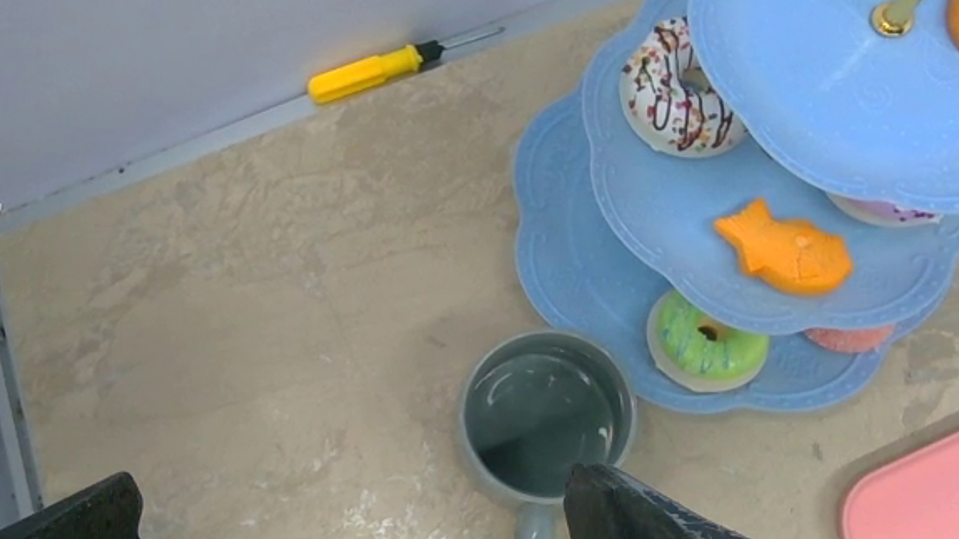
To help someone find the green doughnut, should I tell them to look left of the grey-green mug in the image?
Answer: no
To shift a zoomed-in viewing window from the grey-green mug over to the orange fish pastry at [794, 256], would the window move right or left?
Answer: right
Is it false that the orange fish pastry sits right of the photo's centre?
Answer: no
Would turning the camera right swing it toward or away from the green doughnut?
Answer: toward
Which of the green doughnut or the orange fish pastry would a wiper moving upward from the image's bottom border reach sooner?
Answer: the green doughnut
